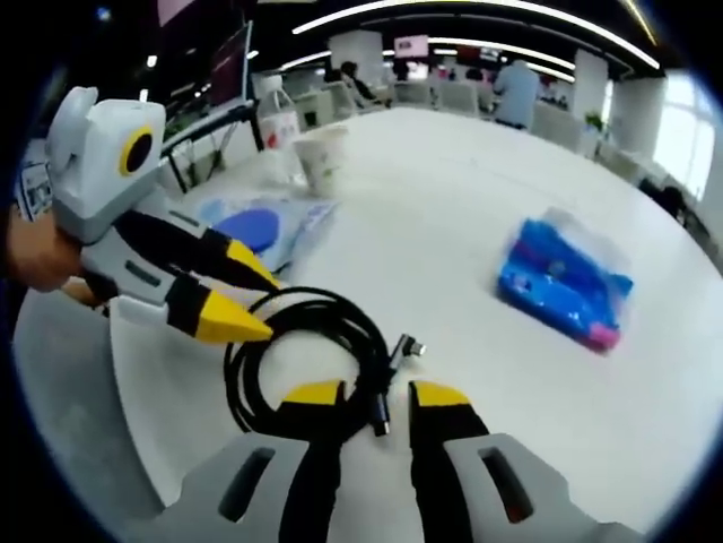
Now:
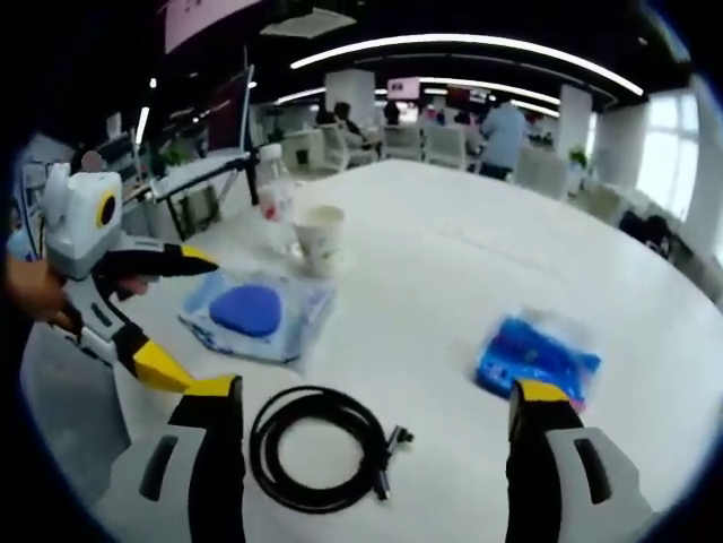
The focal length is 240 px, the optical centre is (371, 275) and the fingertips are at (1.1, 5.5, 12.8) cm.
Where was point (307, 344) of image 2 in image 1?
[300, 251]
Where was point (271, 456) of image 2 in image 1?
[250, 382]
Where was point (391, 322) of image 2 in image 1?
[397, 232]
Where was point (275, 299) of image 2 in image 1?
[273, 219]
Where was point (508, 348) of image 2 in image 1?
[531, 259]
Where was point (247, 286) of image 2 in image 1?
[247, 211]
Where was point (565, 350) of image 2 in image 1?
[595, 267]
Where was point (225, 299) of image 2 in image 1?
[224, 224]
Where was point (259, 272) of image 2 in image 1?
[259, 198]
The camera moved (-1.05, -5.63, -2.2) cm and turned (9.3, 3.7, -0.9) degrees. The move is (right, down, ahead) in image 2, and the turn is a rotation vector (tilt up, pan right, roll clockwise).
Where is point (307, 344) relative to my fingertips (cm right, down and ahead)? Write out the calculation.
Match in image 1: (300, 251)
Lens distortion: too large to triangulate
Estimated depth ≈ 24.1 cm
Right of the camera ≈ -6.9 cm
Down from the camera ≈ 7.3 cm
From the fingertips = (right, down, depth) - fingertips = (-6.9, 7.3, 24.1) - (1.1, 5.5, 12.8) = (-8.0, 1.8, 11.3) cm
Between the fingers? no
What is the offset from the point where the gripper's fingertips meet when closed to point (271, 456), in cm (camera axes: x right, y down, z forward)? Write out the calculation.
Match in image 1: (250, 382)
Lens distortion: too large to triangulate
Estimated depth ≈ 13.8 cm
Right of the camera ≈ -8.0 cm
Down from the camera ≈ 14.4 cm
From the fingertips = (right, down, depth) - fingertips = (-8.0, 14.4, 13.8) - (1.1, 5.5, 12.8) = (-9.1, 8.9, 1.0) cm
Between the fingers? no
